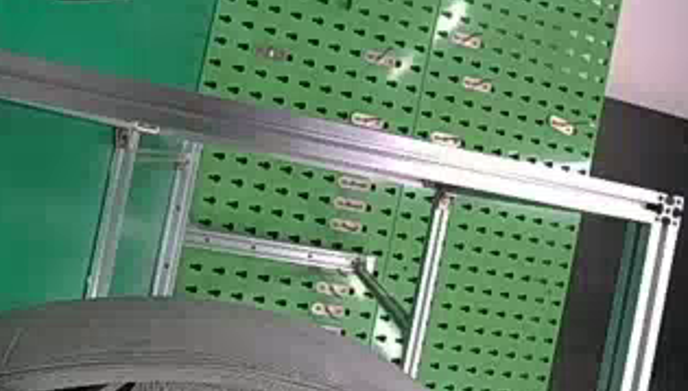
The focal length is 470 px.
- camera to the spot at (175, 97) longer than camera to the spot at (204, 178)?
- No.
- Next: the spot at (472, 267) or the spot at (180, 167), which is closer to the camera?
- The spot at (180, 167).
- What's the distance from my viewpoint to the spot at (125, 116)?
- About 23.7 centimeters.
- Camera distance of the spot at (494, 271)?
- About 119.2 centimeters.
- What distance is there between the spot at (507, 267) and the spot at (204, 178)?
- About 77.5 centimeters.
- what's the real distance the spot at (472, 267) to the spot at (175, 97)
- About 105.5 centimeters.
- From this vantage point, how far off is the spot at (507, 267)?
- About 119.7 centimeters.
